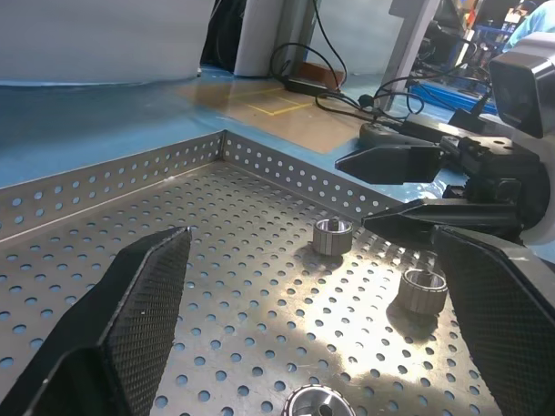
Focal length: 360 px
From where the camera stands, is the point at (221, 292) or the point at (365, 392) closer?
The point at (365, 392) is the nearer one.
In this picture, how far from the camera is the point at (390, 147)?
Looks like 24.3 centimetres.
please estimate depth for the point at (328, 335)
The camera is 24.2 centimetres from the point at (328, 335).
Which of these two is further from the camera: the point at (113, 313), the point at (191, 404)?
The point at (191, 404) is further away.
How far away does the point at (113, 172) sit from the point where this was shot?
Close to 31.7 centimetres.
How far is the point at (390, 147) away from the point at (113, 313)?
21.8 centimetres
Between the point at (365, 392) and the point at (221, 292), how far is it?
Around 11.3 centimetres, point to point.
